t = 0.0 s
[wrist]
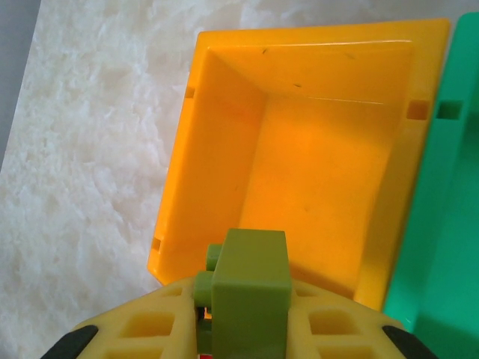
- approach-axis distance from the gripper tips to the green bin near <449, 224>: 66 millimeters.
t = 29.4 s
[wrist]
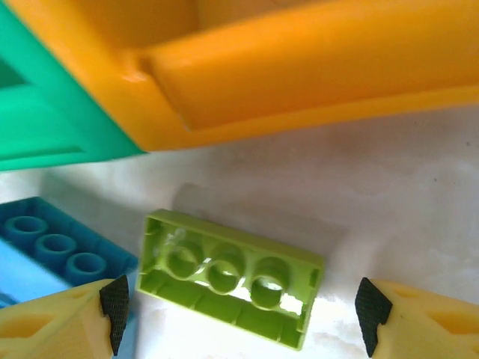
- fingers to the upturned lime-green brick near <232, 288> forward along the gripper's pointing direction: 9 millimeters.
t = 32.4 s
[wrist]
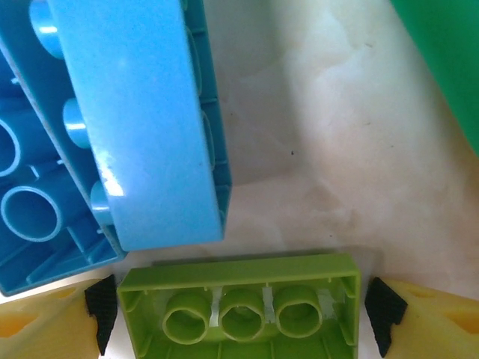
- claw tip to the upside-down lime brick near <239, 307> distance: 6 millimeters.
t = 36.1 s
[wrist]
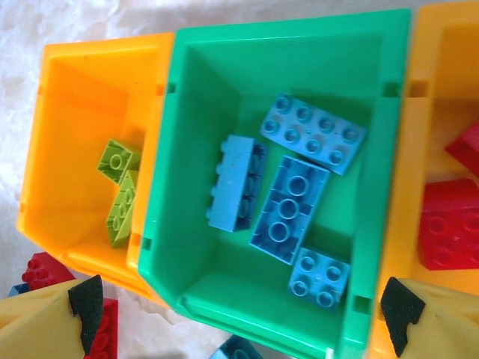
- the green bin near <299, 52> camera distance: 150 millimeters.
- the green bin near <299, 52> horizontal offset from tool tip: 31 millimeters right.
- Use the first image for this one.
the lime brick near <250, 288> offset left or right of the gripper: 2 millimeters right.
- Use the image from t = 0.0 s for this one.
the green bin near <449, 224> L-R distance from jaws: 116 millimeters right.
